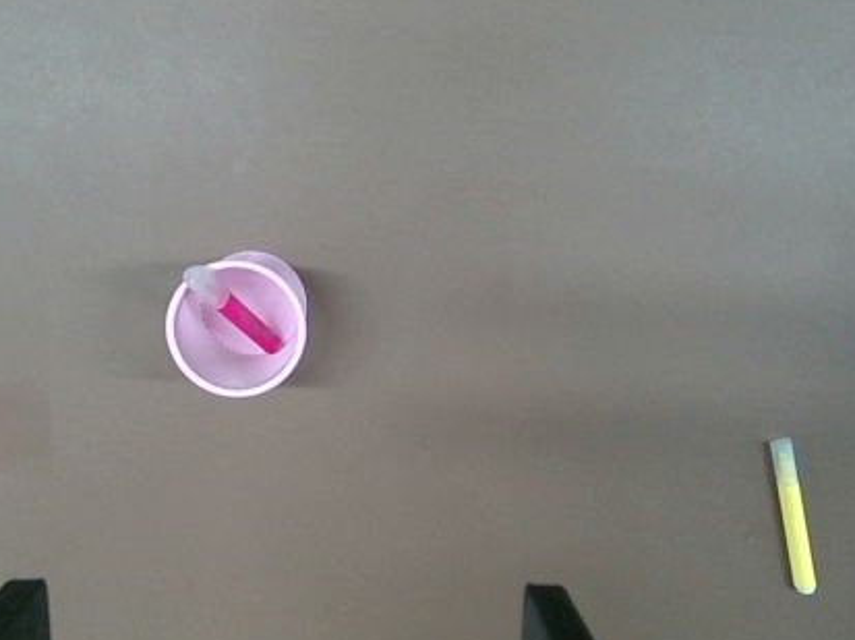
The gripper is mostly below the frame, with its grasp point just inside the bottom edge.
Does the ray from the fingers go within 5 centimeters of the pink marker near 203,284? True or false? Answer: False.
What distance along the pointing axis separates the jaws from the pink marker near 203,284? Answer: Around 342 millimeters.
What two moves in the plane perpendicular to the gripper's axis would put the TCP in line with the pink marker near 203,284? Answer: 73 millimeters left, 60 millimeters up.
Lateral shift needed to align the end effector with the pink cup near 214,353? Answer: 79 millimeters left.
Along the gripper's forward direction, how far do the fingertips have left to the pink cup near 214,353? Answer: Around 420 millimeters.
